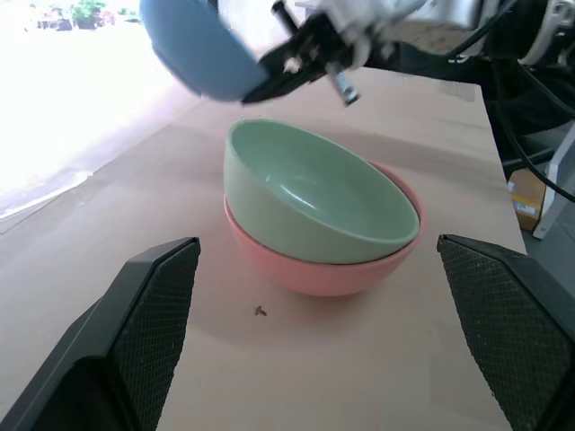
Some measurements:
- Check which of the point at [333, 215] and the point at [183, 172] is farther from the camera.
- the point at [183, 172]
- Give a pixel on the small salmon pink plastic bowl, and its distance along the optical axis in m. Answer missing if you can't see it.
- [310, 269], 0.19 meters
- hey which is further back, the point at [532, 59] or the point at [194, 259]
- the point at [532, 59]
